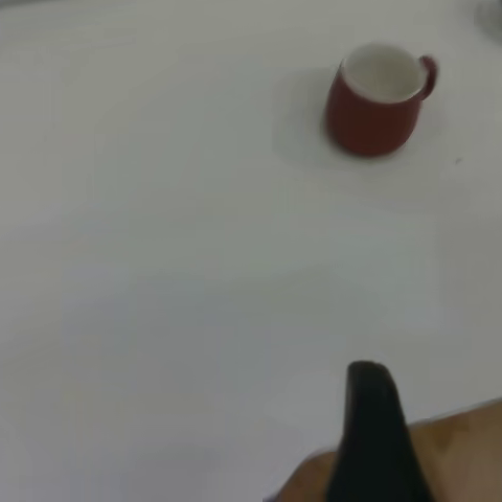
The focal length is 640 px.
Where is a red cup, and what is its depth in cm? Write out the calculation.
Location: (382, 84)
Edges: (360, 155), (396, 47)
Size in pixels = √((396 - 360)² + (155 - 47)²) = 114 px
Physical size ≈ 10.7 cm
Distance = focal length × physical size / size in pixels = 640 × 10.7 / 114 = 60.1 cm
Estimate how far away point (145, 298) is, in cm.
57.0
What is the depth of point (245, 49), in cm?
71.2
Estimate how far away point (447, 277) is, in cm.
59.8
